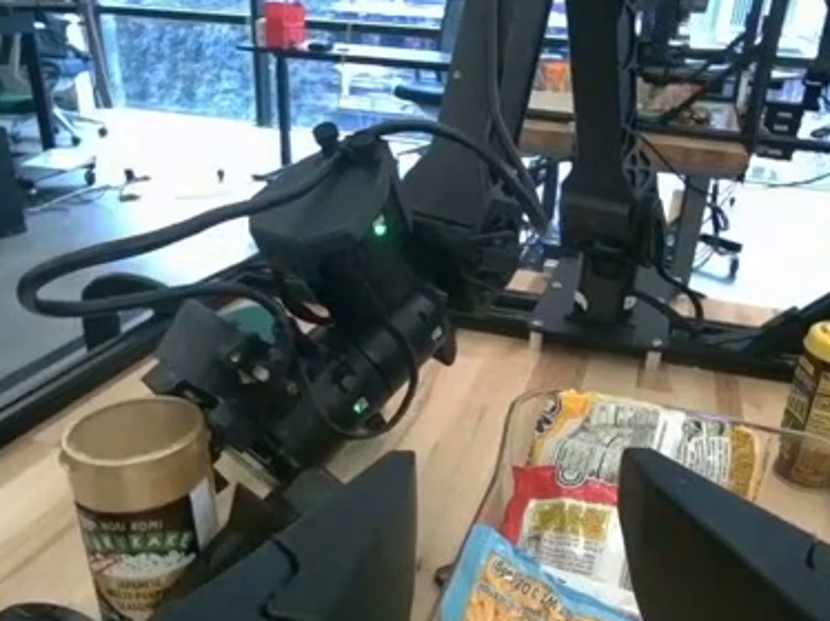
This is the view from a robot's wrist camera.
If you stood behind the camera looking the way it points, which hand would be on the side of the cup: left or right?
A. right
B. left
B
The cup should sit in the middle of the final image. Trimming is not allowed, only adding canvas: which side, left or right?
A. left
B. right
A
